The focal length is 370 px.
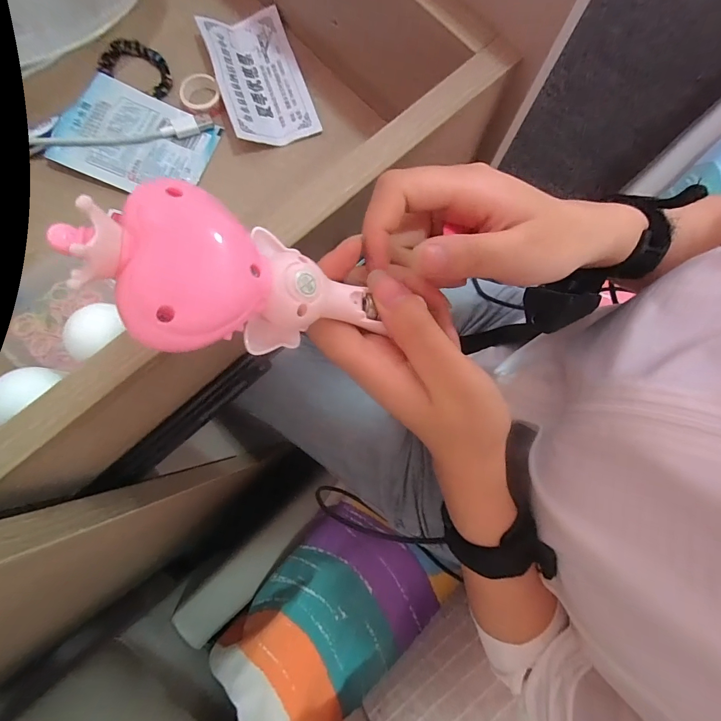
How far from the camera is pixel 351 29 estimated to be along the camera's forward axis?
0.829 ft

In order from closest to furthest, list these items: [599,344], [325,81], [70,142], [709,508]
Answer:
[709,508] < [599,344] < [70,142] < [325,81]

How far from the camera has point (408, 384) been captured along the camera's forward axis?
0.153 m

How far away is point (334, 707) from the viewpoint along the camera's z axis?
0.391 m

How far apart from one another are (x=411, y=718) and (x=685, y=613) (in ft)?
1.007

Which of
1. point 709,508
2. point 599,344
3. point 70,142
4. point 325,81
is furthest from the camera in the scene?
point 325,81

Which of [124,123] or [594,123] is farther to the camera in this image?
[594,123]

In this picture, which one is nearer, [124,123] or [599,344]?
[599,344]

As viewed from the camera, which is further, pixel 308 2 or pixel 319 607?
pixel 319 607

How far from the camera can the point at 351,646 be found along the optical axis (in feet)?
1.355

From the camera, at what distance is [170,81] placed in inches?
11.31

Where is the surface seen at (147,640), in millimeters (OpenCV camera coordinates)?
(-268, 351, 461)

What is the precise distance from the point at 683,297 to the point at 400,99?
220 millimetres

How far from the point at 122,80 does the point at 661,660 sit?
1.535 feet

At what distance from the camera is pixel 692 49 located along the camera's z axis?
1065mm

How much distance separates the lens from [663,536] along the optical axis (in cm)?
14.2

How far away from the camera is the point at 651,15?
3.433 feet

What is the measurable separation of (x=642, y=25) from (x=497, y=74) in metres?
1.387

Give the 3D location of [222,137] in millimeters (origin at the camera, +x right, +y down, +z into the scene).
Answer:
(-107, -173, 284)

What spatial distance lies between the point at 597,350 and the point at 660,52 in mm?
1418

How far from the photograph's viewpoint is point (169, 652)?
476mm

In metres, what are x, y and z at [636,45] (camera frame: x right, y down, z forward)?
(0.793, -0.904, 1.053)

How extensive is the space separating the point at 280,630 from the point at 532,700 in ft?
0.992
